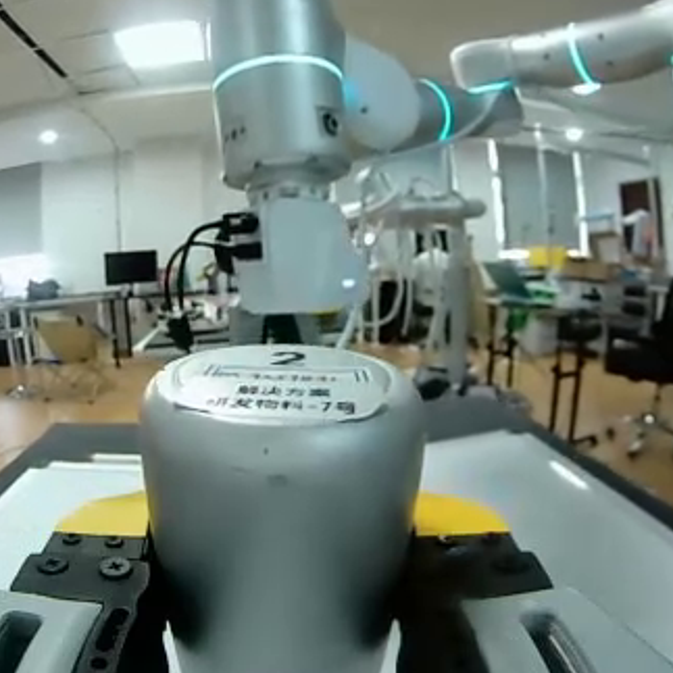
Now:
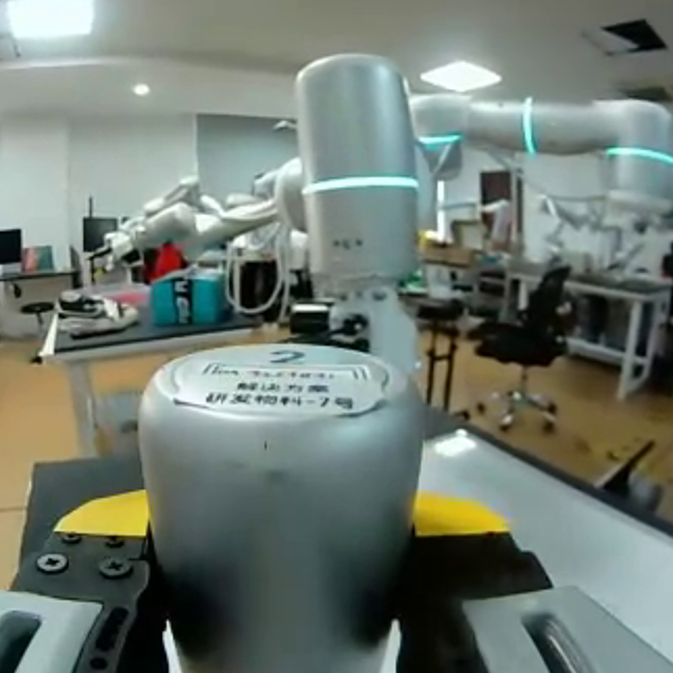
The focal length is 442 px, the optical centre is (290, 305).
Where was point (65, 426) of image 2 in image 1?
hidden
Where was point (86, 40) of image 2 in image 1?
[203, 66]
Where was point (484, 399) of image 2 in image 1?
[614, 422]
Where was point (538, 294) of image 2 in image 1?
[671, 304]
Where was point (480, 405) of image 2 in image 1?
[609, 430]
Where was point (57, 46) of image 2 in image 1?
[175, 74]
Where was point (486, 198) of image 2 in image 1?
[626, 210]
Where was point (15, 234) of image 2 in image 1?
[151, 254]
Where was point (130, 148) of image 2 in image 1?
hidden
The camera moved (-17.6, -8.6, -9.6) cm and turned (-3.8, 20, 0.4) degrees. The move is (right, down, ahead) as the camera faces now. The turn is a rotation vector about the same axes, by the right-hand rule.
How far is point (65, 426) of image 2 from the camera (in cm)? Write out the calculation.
Match in image 1: hidden, so can't triangulate
Depth by eye ≈ 233.0 cm
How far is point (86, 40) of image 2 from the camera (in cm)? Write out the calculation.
Match in image 1: (203, 66)
Lens distortion: too large to triangulate
Depth by eye ≈ 277.4 cm
